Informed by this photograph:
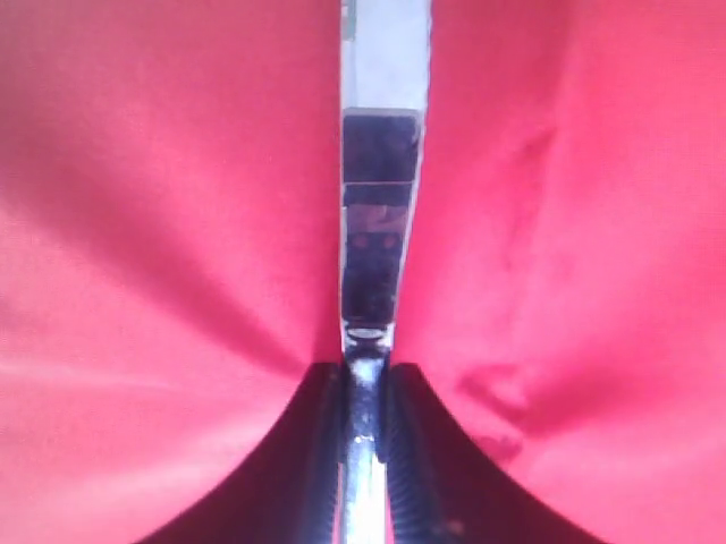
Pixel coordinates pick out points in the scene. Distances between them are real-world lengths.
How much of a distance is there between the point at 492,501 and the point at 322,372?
47 mm

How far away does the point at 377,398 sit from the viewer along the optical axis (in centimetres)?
11.3

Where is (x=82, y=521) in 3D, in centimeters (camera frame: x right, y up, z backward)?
(-6.5, -6.3, -13.2)

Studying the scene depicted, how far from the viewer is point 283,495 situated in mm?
70

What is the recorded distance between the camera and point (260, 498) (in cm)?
7.0

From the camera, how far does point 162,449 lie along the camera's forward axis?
131mm

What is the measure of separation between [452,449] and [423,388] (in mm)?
21

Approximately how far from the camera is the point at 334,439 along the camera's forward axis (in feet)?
0.320

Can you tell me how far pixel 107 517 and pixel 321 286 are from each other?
0.254 ft

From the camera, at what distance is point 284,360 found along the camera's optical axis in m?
0.119

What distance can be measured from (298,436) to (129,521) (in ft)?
0.241

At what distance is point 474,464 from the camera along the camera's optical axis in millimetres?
79

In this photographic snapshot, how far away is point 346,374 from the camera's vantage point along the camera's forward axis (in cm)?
11.2

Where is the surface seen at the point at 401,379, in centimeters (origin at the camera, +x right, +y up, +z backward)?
(0.8, -2.5, -10.7)

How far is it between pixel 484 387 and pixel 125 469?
0.084 m

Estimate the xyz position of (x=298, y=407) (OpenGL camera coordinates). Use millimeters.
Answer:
(-11, -27, -95)

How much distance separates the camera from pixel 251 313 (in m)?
0.114
